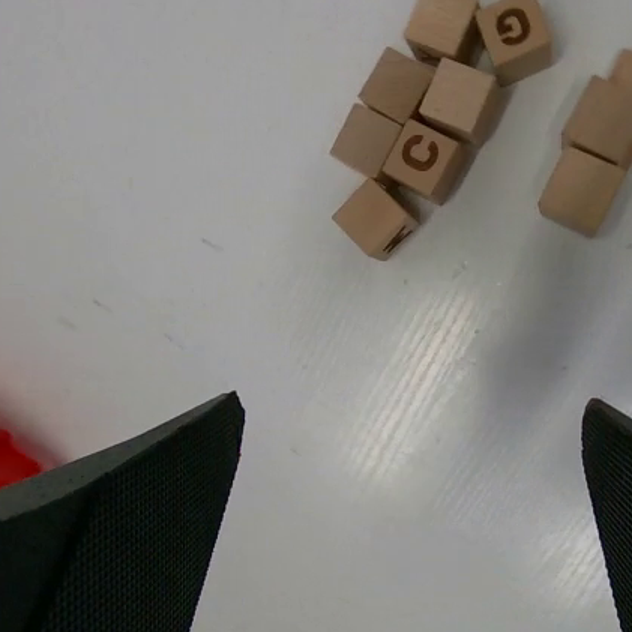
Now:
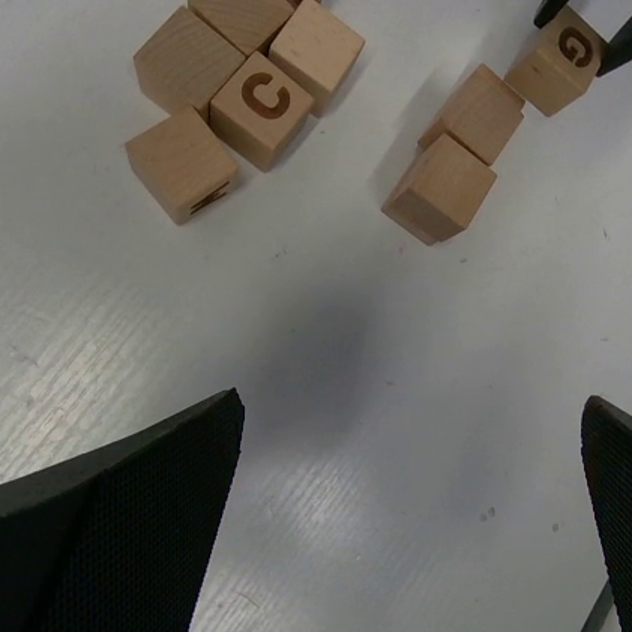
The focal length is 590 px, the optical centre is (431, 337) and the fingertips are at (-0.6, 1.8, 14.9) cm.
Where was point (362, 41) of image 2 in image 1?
[491, 79]
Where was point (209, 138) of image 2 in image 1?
[383, 198]
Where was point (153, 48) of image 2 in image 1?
[340, 142]
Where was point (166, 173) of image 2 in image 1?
[359, 231]
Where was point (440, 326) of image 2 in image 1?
[608, 311]
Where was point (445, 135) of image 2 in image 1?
[568, 147]
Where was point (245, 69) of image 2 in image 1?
[402, 136]
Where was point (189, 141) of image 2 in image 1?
[369, 204]
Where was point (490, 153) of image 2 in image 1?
[618, 149]
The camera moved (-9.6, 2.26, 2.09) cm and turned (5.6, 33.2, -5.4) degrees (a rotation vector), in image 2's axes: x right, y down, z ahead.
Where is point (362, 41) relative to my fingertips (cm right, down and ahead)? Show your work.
Match in image 1: (491, 79)
Lens distortion: small
With the camera's turn undone = (491, 79) rotated by (-5.6, -33.2, 5.4) degrees = (155, 113)
Shift in x = 155 − 362 = -207 px
Pixels from centre = 155 − 431 = -276 px
Depth = (focal length × move right − pixels from centre × move ahead) ÷ shift = (590 × (-9.6) − (-276) × 2.09) ÷ (-207) = (-5664 − (-576.84)) ÷ (-207) = -5087.16 ÷ (-207) = 24.6 cm
Right of the camera = (x − centre x) × depth ÷ focal length = (362 − 431) × 24.6 ÷ 590 = -2.9 cm
Down from the camera = (y − centre y) × depth ÷ focal length = (41 − 337) × 24.6 ÷ 590 = -12.3 cm
Offset = (right, down, depth) − fingertips = (-2.9, -12.3, 24.6) − (-0.6, 1.8, 14.9) = (-2.3, -14.1, 9.7) cm
If I closed now, would that point be between the fingertips? no
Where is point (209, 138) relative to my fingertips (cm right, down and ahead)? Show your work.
Match in image 1: (383, 198)
Lens distortion: small
With the camera's turn undone = (383, 198) rotated by (-5.6, -33.2, 5.4) degrees = (-5, 209)
Shift in x = -5 − 209 = -214 px
Pixels from centre = -5 − 431 = -436 px
Depth = (focal length × move right − pixels from centre × move ahead) ÷ shift = (590 × (-9.6) − (-436) × 2.09) ÷ (-214) = (-5664 − (-911.24)) ÷ (-214) = -4752.76 ÷ (-214) = 22.2 cm
Right of the camera = (x − centre x) × depth ÷ focal length = (209 − 431) × 22.2 ÷ 590 = -8.4 cm
Down from the camera = (y − centre y) × depth ÷ focal length = (138 − 337) × 22.2 ÷ 590 = -7.5 cm
Offset = (right, down, depth) − fingertips = (-8.4, -7.5, 22.2) − (-0.6, 1.8, 14.9) = (-7.8, -9.3, 7.3) cm
If I closed now, would that point be between the fingertips? no
